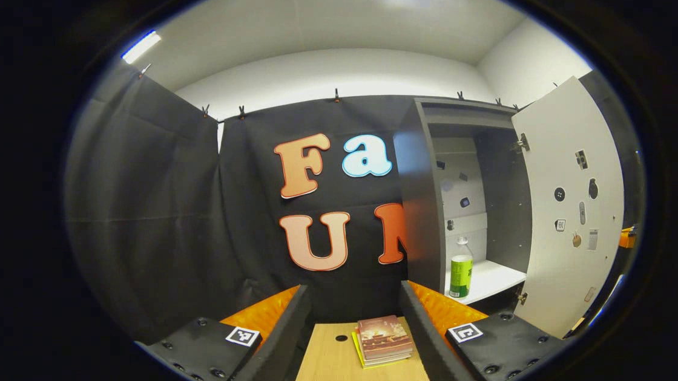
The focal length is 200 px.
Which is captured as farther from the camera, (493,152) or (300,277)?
(300,277)

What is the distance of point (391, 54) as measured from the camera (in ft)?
4.115

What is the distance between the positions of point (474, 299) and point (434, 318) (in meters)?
0.504

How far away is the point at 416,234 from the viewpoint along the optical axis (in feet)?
1.909

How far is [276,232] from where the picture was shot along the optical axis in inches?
34.84

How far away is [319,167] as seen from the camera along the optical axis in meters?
0.915

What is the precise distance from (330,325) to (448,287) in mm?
635

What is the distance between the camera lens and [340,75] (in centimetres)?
120.3

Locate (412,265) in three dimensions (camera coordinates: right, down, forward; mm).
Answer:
(276, 323, 643)

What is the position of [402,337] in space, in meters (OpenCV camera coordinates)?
(0.210, 0.580, 0.456)

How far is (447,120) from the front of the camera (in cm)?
44.8

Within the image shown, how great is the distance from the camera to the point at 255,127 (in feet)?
3.201

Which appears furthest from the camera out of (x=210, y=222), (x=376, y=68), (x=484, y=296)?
(x=376, y=68)

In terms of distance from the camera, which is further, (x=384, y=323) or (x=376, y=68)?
(x=376, y=68)

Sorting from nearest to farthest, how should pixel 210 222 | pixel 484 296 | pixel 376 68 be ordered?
pixel 484 296 < pixel 210 222 < pixel 376 68

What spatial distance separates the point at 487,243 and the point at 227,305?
1.213 m

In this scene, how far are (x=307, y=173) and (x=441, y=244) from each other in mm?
695

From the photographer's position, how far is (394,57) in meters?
1.239

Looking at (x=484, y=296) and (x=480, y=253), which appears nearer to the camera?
(x=484, y=296)

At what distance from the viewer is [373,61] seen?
1.214m

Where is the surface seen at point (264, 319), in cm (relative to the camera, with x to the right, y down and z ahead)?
(-4.7, 8.8, 8.6)

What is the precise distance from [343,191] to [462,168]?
551mm

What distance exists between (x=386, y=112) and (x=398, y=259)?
85.8 centimetres
